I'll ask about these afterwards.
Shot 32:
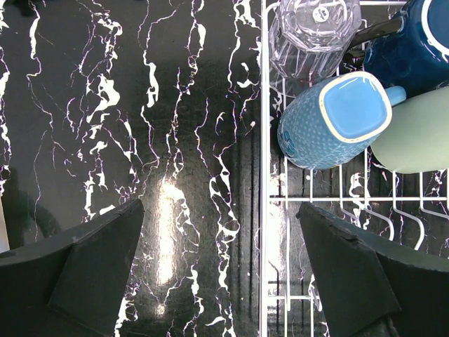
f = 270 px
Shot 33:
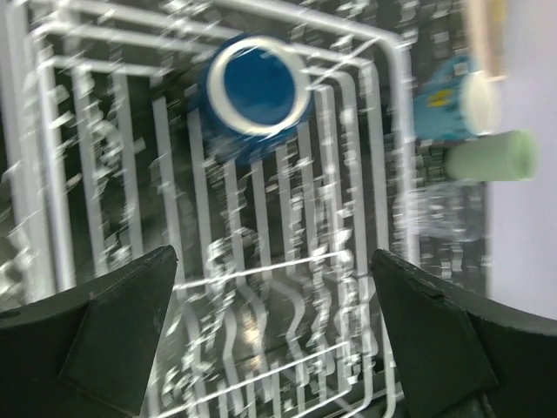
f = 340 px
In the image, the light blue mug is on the right.
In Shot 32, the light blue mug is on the right.
